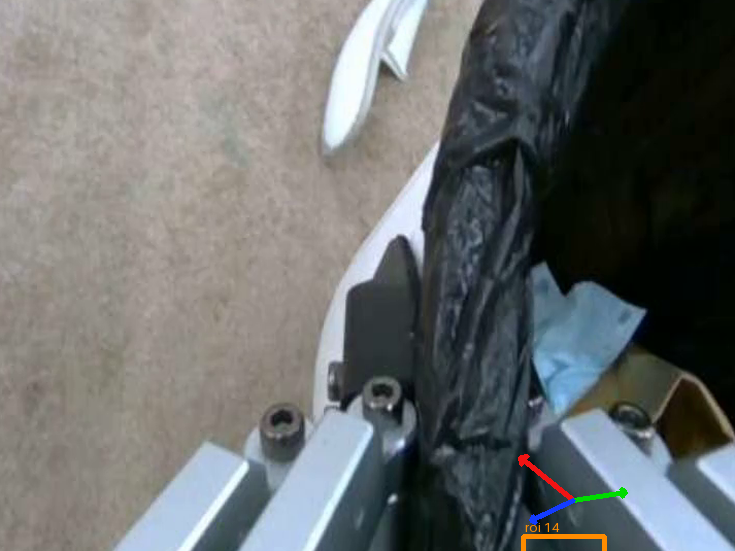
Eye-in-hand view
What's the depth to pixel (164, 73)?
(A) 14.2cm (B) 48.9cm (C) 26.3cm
B

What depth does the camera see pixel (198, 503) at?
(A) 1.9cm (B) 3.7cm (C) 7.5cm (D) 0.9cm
C

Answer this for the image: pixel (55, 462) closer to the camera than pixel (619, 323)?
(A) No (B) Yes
A

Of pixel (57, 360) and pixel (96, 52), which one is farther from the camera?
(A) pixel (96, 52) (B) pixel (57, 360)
A

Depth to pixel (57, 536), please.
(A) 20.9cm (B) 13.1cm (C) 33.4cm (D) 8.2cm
C

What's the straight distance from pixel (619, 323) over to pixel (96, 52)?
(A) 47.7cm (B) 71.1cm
A

